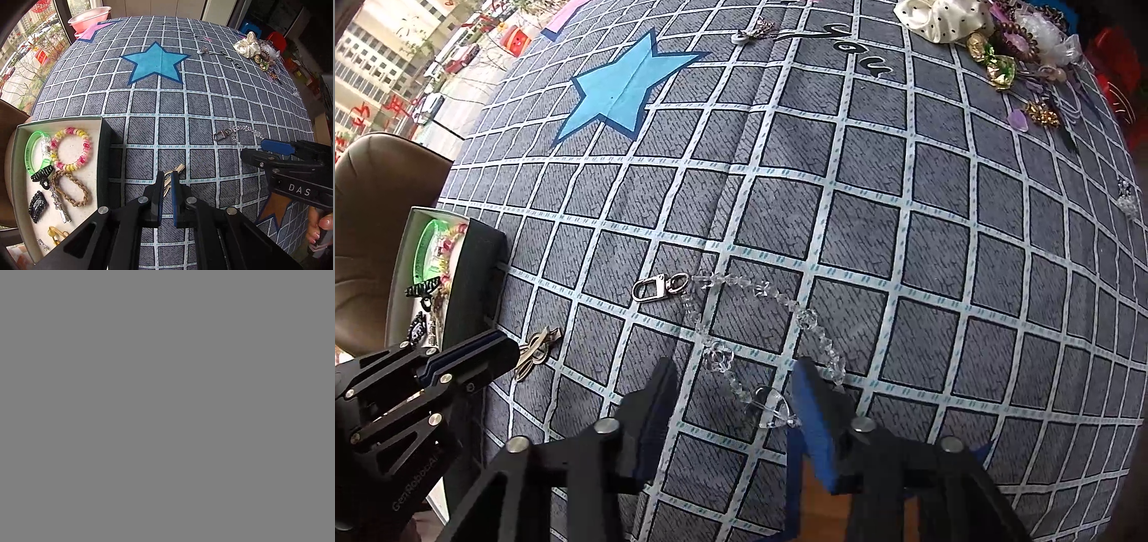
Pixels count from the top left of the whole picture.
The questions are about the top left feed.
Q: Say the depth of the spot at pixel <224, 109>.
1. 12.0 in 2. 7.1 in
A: 2
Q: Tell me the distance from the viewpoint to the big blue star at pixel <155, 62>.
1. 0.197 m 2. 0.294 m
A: 1
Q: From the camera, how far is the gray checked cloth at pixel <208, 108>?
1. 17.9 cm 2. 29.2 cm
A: 1
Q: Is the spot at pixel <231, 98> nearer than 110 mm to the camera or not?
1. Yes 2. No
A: 2
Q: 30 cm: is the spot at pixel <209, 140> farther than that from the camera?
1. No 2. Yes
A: 1
